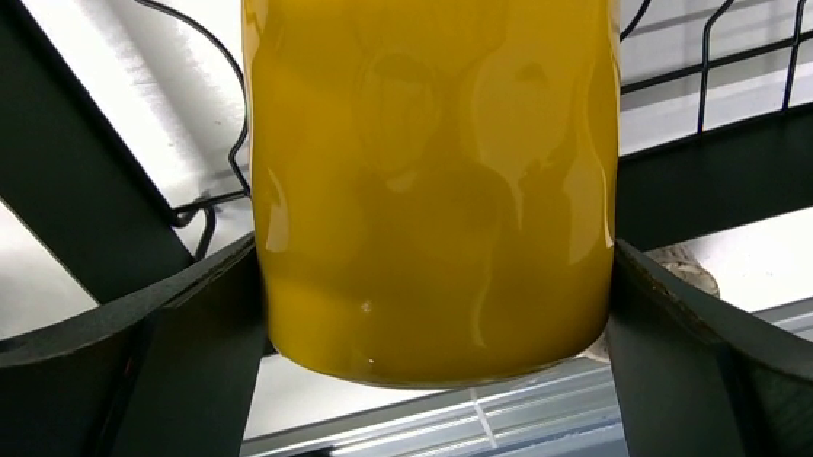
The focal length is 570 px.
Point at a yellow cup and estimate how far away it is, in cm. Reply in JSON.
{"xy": [431, 58], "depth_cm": 9.0}
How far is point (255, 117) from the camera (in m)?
0.105
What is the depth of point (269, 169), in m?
0.102
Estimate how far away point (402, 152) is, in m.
0.092
